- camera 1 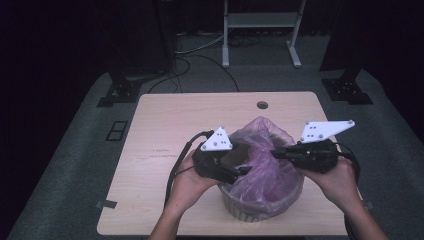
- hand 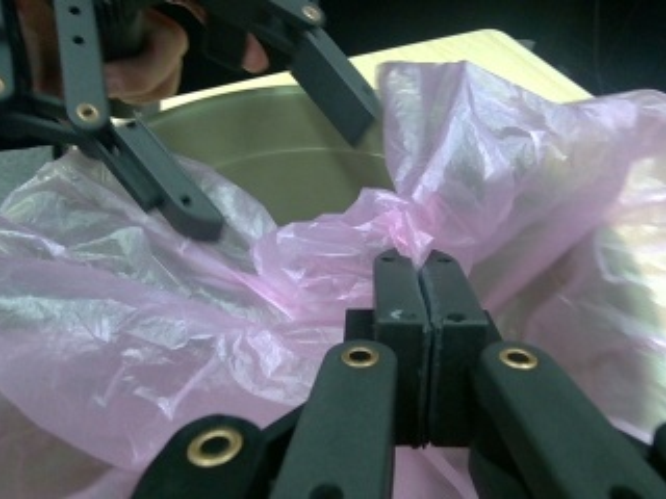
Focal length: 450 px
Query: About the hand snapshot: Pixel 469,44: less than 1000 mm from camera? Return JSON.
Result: {"result": true}
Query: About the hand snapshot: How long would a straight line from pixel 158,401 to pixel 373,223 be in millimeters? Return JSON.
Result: {"result_mm": 68}
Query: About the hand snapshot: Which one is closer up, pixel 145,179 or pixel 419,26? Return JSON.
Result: {"result": "pixel 145,179"}
